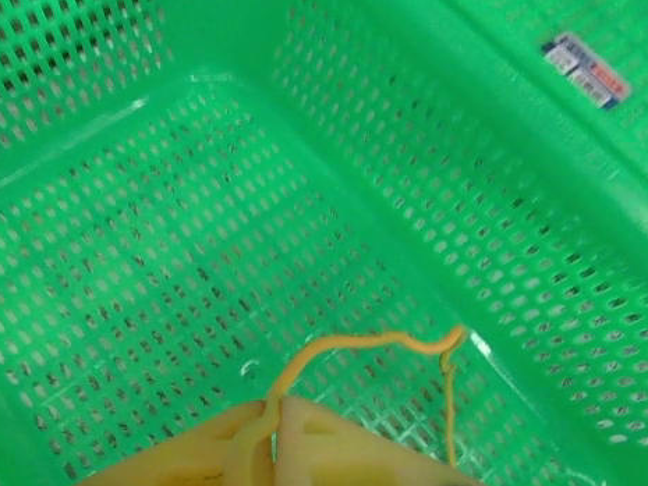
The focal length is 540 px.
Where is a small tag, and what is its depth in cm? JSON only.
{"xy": [574, 60], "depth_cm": 32.8}
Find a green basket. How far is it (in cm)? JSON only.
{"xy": [144, 144], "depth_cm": 28.2}
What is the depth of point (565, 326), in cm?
22.3
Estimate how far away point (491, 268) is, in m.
0.24
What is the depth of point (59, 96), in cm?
26.3
